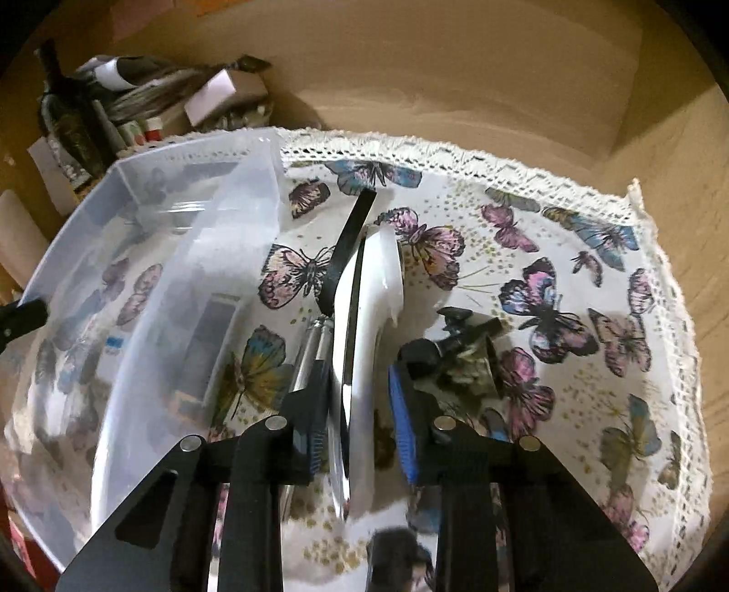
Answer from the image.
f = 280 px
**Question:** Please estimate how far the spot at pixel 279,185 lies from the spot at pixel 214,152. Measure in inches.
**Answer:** 2.1 inches

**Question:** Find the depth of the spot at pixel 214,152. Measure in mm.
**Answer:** 150 millimetres

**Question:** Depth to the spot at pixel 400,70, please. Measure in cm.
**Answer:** 21.8 centimetres

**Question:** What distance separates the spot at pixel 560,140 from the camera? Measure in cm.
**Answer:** 21.9 centimetres

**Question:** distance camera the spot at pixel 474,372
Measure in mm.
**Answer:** 112 millimetres

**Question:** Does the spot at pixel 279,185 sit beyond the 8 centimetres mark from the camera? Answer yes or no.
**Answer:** yes

